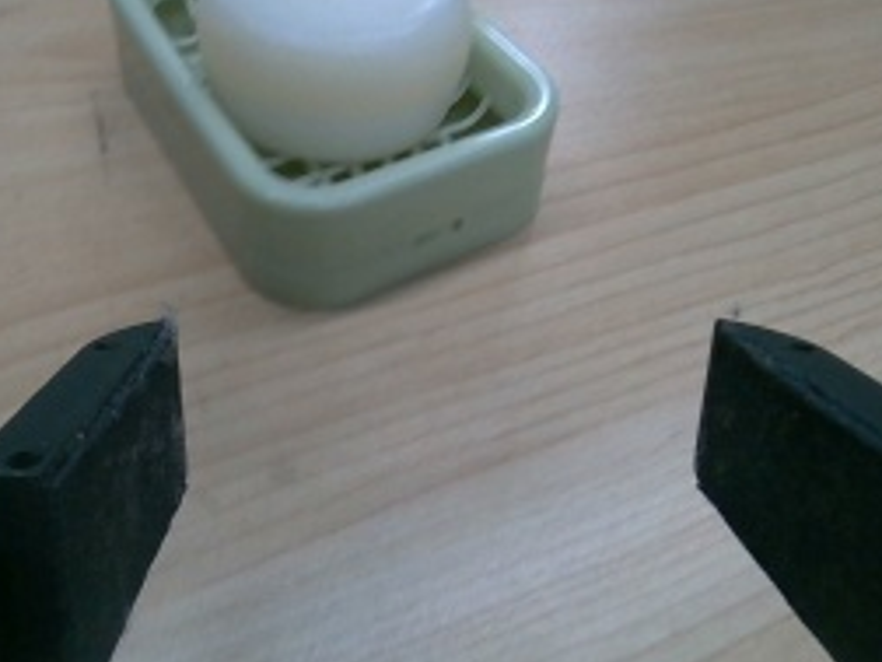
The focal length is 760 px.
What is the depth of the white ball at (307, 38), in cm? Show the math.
Real size ≈ 6.3 cm
Edge pixels: (201, 38), (470, 38)
Apparent size = 470 - 201 = 269 px
Depth = focal length × real size / apparent size = 760 × 6.3 / 269 = 17.8 cm
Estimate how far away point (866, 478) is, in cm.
7.1
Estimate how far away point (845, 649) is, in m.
0.075
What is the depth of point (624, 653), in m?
0.138
